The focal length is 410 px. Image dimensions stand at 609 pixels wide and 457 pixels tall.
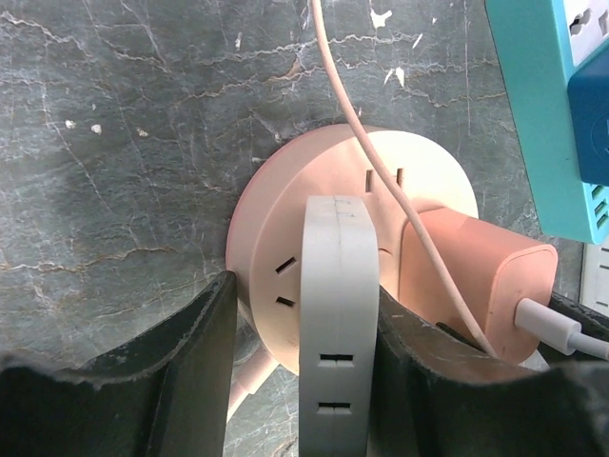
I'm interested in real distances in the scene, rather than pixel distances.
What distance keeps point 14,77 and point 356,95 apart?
0.390 ft

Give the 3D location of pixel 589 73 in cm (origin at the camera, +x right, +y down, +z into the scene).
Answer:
(12.8, -7.0, 18.5)

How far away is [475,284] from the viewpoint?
0.12 meters

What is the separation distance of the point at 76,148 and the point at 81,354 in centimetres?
6.9

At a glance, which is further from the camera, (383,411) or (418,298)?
(418,298)

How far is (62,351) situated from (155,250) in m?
0.04

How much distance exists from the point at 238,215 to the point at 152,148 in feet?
0.12

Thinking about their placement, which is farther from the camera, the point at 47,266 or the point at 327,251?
the point at 47,266

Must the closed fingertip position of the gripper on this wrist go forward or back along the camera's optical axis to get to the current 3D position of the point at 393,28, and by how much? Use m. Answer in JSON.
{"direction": "forward", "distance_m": 0.024}

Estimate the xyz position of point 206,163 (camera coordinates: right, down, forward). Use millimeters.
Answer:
(-35, -23, 146)

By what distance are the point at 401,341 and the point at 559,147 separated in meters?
0.18

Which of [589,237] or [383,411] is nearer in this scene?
[383,411]

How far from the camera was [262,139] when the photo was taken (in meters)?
0.15

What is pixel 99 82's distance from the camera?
0.406ft

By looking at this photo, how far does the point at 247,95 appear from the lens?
5.83 inches

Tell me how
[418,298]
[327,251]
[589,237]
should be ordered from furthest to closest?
[589,237]
[418,298]
[327,251]

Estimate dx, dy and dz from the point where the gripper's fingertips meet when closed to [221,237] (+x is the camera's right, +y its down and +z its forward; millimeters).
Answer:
(-27, -16, 6)

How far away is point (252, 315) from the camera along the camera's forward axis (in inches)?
5.28

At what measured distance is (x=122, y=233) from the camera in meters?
0.14

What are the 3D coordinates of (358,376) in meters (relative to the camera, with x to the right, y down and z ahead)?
(0.012, 0.033, 0.091)

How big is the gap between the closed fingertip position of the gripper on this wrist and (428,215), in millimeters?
55

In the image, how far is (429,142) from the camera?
14.8 centimetres

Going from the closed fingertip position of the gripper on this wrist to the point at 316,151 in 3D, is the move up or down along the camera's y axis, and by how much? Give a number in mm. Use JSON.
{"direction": "up", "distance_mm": 44}

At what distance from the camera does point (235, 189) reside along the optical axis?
0.504 feet

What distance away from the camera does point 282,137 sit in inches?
6.24

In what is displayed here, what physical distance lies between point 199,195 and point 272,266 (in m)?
0.04

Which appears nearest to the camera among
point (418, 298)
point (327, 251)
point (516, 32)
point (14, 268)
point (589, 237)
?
point (327, 251)
